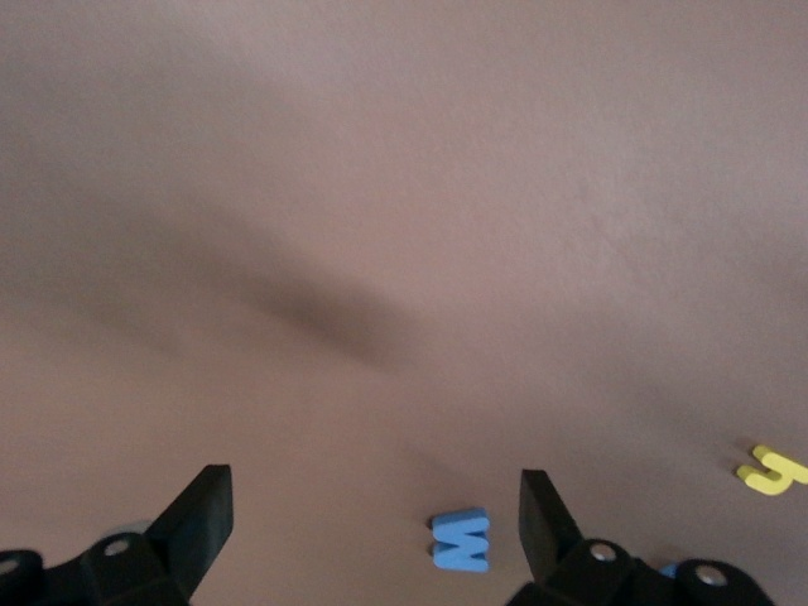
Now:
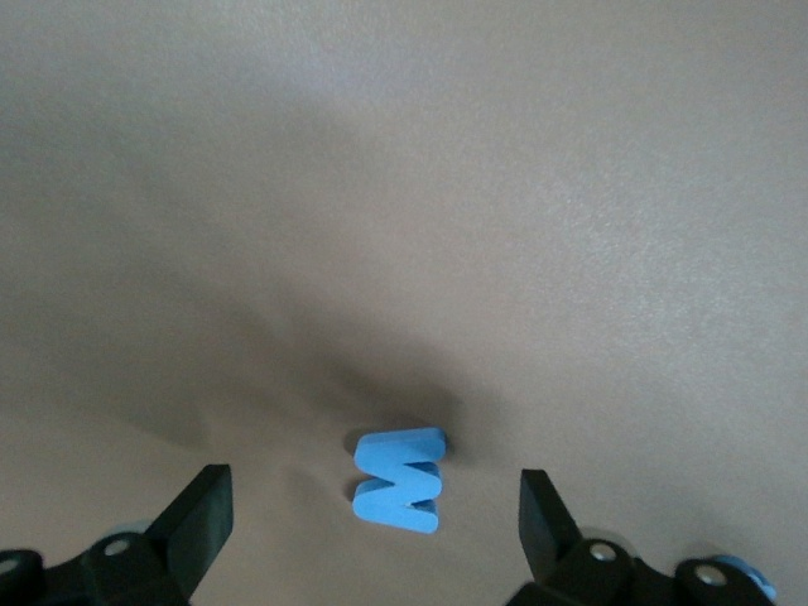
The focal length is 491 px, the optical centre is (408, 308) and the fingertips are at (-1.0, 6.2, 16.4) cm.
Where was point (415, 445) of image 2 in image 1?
[469, 522]
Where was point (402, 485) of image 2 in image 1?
[463, 546]
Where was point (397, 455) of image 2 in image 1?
[458, 529]
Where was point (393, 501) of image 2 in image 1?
[459, 556]
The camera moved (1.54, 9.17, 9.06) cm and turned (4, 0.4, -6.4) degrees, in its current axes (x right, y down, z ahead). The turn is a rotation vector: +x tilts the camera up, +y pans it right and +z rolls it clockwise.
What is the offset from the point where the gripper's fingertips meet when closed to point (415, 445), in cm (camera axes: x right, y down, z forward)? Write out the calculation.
Match in image 1: (469, 522)
Lens distortion: small
Corrected for the turn = (469, 522) rotated by (-4, -0.4, 6.4) degrees = (441, 569)
Shift in y = 569 - 445 = 124 px
Pixels from centre = 569 - 308 = 261 px
Depth = (focal length × move down - pixels from centre × move ahead) / shift = (491 × 9.17 - 261 × 9.06) / 124 = (4502.47 - 2364.66) / 124 = 2137.81 / 124 = 17.2 cm
Right of the camera = (x - centre x) × depth / focal length = (415 - 408) × 17.2 / 491 = 0.2 cm
Down from the camera = (y - centre y) × depth / focal length = (445 - 308) × 17.2 / 491 = 4.8 cm
From the fingertips = (right, down, depth) - fingertips = (0.2, 4.8, 17.2) - (-1.0, 6.2, 16.4) = (1.2, -1.4, 0.8) cm
Between the fingers? maybe
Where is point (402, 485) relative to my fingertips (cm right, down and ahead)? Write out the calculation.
Match in image 1: (463, 546)
Lens distortion: small
Corrected for the turn = (463, 546) rotated by (-4, -0.4, 6.4) degrees = (432, 594)
Shift in y = 594 - 485 = 109 px
Pixels from centre = 594 - 308 = 286 px
Depth = (focal length × move down - pixels from centre × move ahead) / shift = (491 × 9.17 - 286 × 9.06) / 109 = (4502.47 - 2591.16) / 109 = 1911.31 / 109 = 17.5 cm
Right of the camera = (x - centre x) × depth / focal length = (402 - 408) × 17.5 / 491 = -0.2 cm
Down from the camera = (y - centre y) × depth / focal length = (485 - 308) × 17.5 / 491 = 6.3 cm
From the fingertips = (right, down, depth) - fingertips = (-0.2, 6.3, 17.5) - (-1.0, 6.2, 16.4) = (0.8, 0.1, 1.1) cm
Between the fingers? maybe
